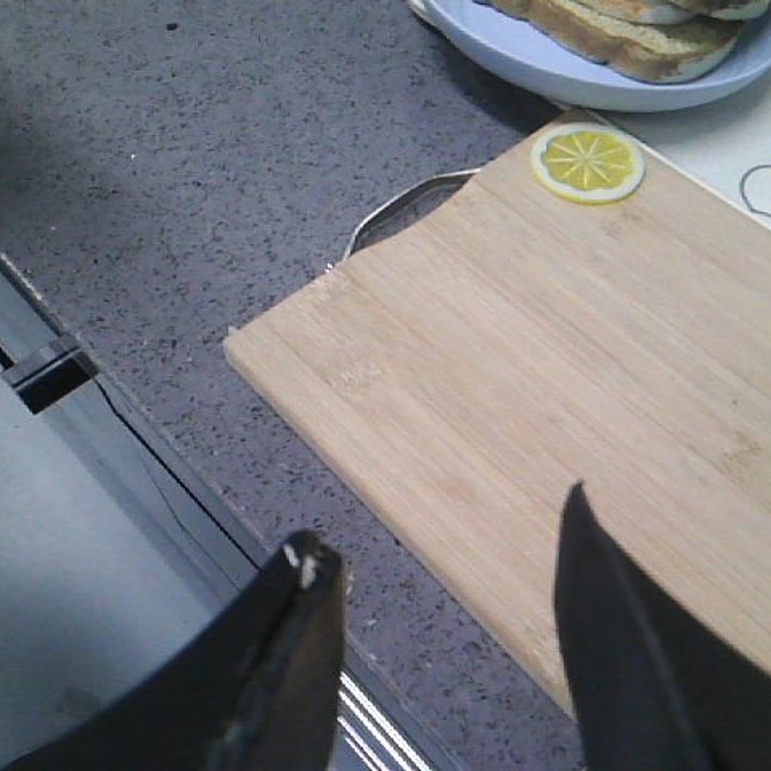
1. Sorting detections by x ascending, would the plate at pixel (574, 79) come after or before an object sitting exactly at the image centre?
after
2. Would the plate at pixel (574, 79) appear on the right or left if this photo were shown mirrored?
left
